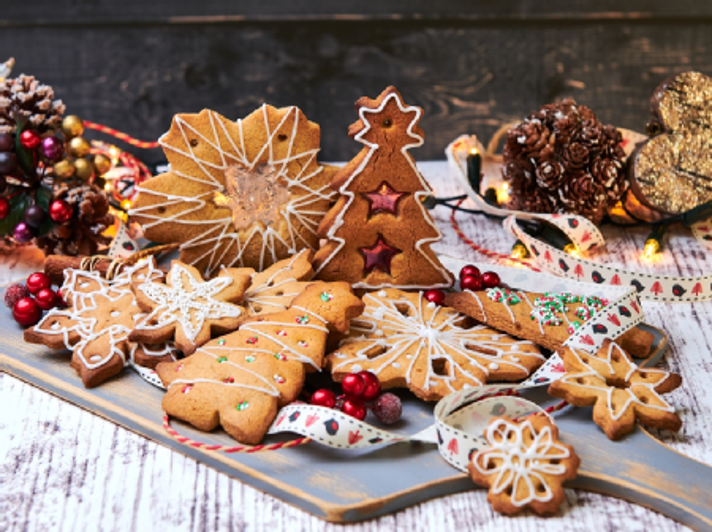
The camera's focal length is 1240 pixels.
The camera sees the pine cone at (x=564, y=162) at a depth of 710 millimeters.
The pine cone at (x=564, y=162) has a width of 73 millimeters.
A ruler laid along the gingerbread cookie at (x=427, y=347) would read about 94 millimeters.
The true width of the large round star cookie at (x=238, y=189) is 106 millimeters.
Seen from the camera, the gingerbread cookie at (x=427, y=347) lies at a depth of 588 millimeters.
